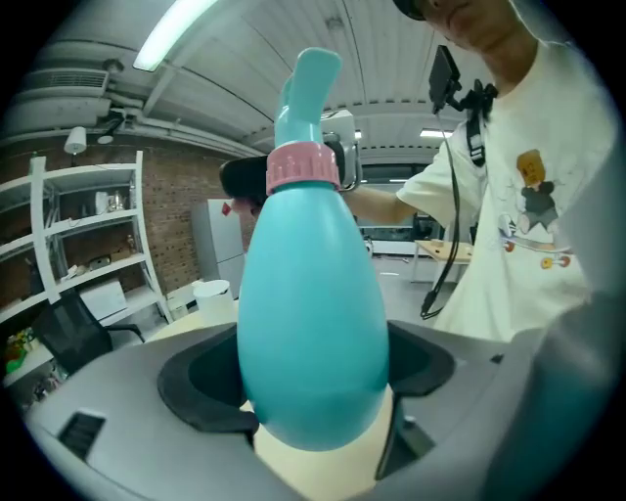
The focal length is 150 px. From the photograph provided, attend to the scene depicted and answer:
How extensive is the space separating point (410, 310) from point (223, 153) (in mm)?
4065

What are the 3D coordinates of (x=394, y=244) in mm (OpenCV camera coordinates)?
(2518, -177, 4142)

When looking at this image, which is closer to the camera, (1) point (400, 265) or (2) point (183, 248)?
(2) point (183, 248)

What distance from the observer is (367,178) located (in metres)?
4.448

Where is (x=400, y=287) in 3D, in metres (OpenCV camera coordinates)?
(1.568, 0.659, 2.341)

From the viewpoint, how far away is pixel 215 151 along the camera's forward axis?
82.34 inches

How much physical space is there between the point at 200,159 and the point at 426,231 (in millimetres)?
5678

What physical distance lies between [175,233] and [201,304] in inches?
82.77

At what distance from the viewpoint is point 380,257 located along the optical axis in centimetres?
400.2

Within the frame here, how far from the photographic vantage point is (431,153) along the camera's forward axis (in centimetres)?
294.8

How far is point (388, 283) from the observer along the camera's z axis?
2.537m

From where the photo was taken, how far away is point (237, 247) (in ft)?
7.015

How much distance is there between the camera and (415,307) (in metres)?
1.757

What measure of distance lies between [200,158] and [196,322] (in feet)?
8.516

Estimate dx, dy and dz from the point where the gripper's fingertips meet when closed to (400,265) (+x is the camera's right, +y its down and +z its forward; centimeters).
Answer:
(218.6, 33.5, 321.2)

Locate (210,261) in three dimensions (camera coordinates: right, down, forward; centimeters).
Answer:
(-145.1, 17.0, 188.4)

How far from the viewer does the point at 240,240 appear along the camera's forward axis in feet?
7.183

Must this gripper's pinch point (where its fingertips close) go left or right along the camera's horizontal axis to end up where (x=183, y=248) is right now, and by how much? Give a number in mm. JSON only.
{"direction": "left", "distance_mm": 1968}

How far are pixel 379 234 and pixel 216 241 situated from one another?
4358mm

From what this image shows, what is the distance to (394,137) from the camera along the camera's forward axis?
2728mm

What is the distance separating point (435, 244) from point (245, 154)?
352.0 centimetres
